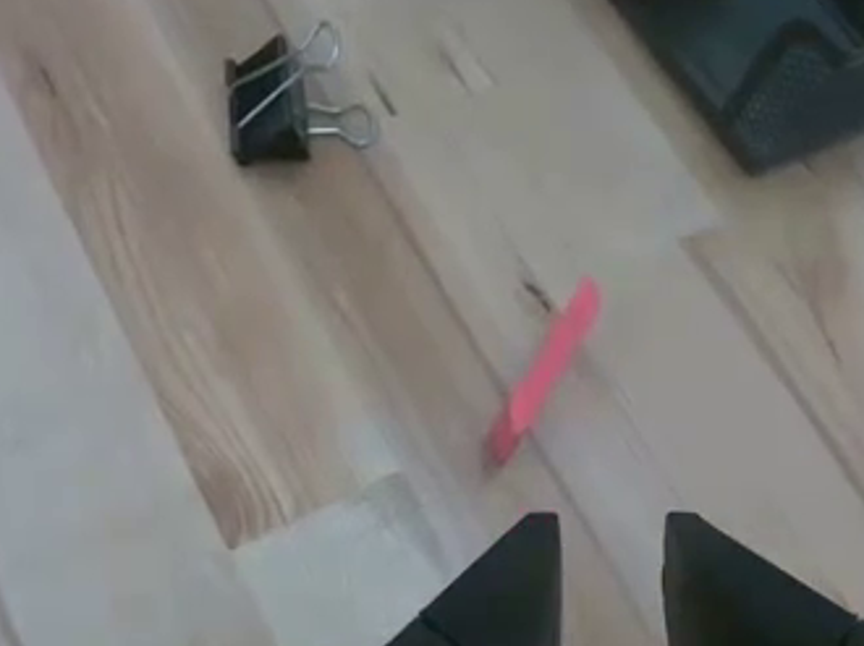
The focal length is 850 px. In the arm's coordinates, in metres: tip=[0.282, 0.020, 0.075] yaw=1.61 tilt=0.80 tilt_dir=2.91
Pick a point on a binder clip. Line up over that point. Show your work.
Binder clip: pixel (276, 119)
Spot straight below the gripper: (466, 636)
Gap right in the picture: about -0.058 m
Gap up in the picture: about 0.132 m
Picture right, in the arm's axes = (cos(yaw), sin(yaw)) = (cos(1.61), sin(1.61)) = (-0.039, 0.999)
Picture up, in the arm's axes = (-sin(yaw), cos(yaw)) = (-0.999, -0.039)
Move = gap right * picture right + gap up * picture up = -0.058 * (-0.039, 0.999) + 0.132 * (-0.999, -0.039) = (-0.130, -0.063) m
Target = tip + move = (0.282, 0.020) + (-0.130, -0.063) = (0.152, -0.043) m
Distance to move = sqrt((-0.130)^2 + (-0.063)^2) = 0.144 m
Lined up already (within 0.02 m)? 0.144 >= 0.02, so no
